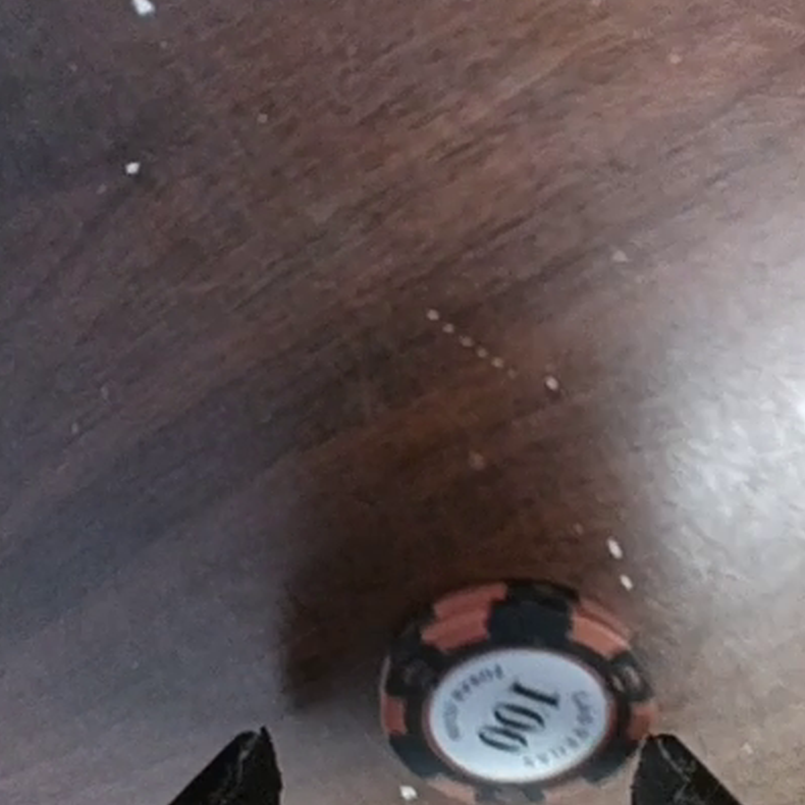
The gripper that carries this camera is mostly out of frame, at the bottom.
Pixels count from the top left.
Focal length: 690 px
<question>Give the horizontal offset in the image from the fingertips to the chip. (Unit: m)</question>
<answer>0.008 meters to the right</answer>
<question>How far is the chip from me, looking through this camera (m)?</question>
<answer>approximately 0.090 meters</answer>
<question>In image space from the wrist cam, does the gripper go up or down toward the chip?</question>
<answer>up</answer>
